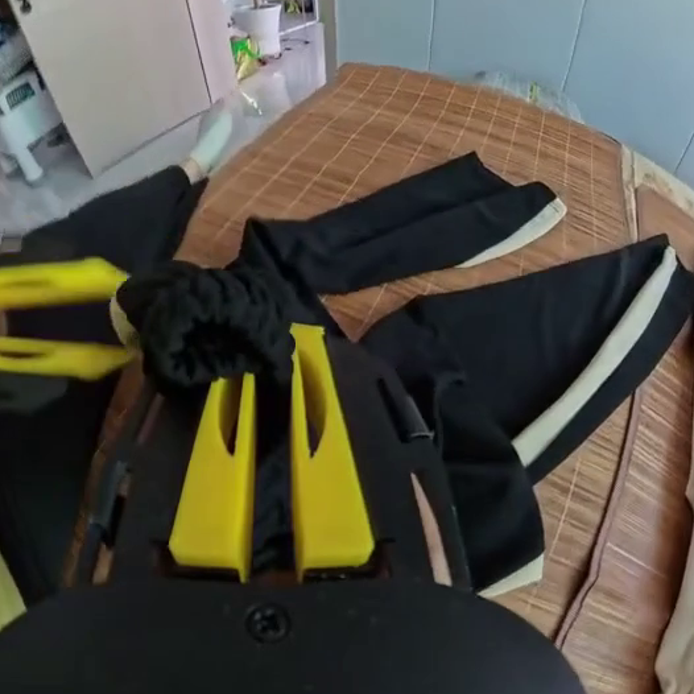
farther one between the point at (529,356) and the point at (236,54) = the point at (236,54)
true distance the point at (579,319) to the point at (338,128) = 52.5 cm
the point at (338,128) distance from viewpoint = 63.6 cm
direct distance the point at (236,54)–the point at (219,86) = 32.8 cm
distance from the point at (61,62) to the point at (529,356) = 192.6 cm
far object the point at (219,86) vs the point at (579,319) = the point at (219,86)
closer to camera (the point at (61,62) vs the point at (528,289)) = the point at (528,289)
